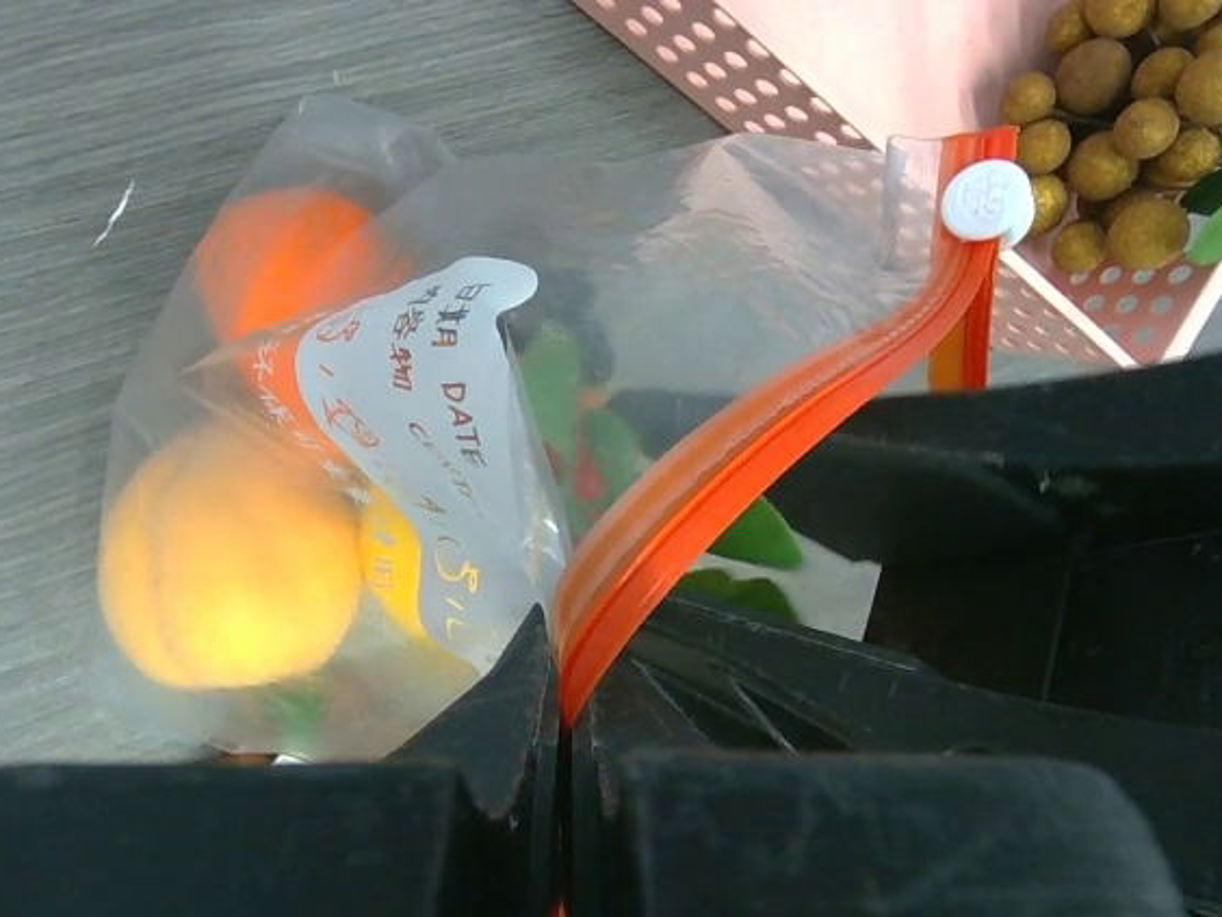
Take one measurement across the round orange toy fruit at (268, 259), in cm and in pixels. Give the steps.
True size ≈ 6.3 cm
Edges: (198, 282), (372, 226)
Size in pixels = √((372 − 198)² + (282 − 226)²) = 183 px
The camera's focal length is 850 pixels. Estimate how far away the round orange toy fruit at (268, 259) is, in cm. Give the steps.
Depth = focal length × true size / size in pixels = 850 × 6.3 / 183 = 29.3 cm
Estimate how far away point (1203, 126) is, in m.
0.322
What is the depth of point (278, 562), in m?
0.255
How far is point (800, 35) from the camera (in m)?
0.348
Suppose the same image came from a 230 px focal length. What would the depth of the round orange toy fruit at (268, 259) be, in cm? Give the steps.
Depth = focal length × true size / size in pixels = 230 × 6.3 / 183 = 7.9 cm
